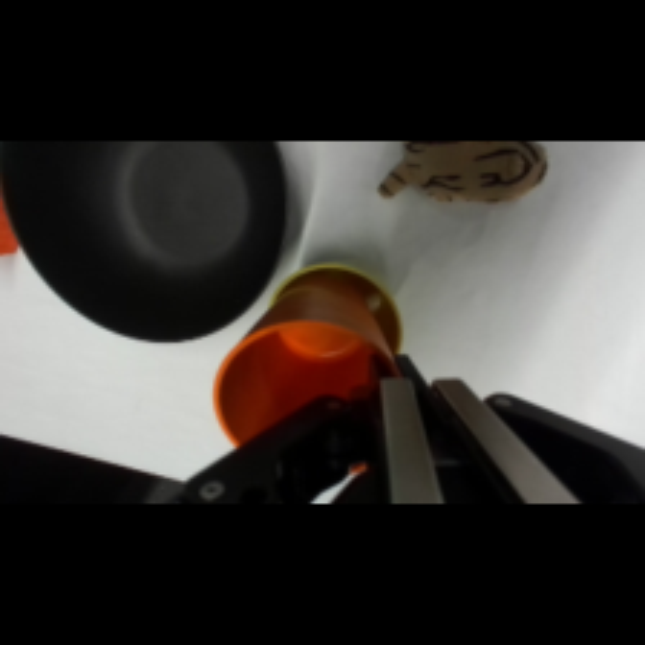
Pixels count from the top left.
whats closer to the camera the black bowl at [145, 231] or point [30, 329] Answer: the black bowl at [145, 231]
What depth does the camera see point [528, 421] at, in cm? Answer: ~9.8 cm
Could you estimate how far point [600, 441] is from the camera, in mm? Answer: ~87 mm
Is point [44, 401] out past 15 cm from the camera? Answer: yes
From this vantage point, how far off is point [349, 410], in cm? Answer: ~10.9 cm
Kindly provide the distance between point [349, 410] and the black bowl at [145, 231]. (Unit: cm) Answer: ~23.1 cm
